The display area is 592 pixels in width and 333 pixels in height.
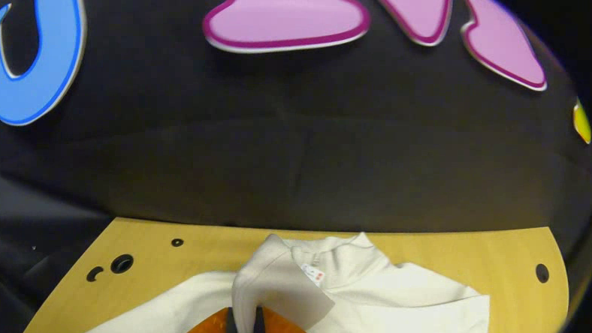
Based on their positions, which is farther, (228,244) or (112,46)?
(228,244)

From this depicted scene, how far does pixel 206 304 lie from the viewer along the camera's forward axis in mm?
250

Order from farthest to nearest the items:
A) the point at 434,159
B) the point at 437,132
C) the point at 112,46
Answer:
the point at 434,159, the point at 437,132, the point at 112,46

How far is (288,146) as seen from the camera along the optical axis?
0.845 feet

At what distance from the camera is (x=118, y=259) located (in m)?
0.340

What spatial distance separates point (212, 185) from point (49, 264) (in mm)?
625

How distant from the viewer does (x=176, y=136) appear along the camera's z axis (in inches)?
9.62

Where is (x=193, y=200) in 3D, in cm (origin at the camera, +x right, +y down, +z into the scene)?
(-15.8, 5.8, 34.6)

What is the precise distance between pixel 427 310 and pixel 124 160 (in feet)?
1.527

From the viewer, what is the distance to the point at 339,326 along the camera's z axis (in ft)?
0.745

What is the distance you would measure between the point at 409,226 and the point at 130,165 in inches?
17.41

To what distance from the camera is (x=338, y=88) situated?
0.204 meters

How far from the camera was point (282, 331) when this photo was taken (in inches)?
3.62

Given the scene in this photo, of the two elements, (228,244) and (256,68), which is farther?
(228,244)

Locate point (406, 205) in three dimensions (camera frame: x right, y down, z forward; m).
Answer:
(0.164, 0.056, 0.324)

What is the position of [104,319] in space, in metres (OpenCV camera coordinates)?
(-0.296, 0.271, 0.218)

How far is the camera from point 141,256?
0.352 metres

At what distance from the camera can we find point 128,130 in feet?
0.759

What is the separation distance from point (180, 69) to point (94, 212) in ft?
1.634

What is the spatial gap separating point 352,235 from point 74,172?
0.490 meters

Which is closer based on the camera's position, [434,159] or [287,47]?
[287,47]

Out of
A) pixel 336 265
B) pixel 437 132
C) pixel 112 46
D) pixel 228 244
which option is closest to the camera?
pixel 112 46

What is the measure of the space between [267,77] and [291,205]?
207mm
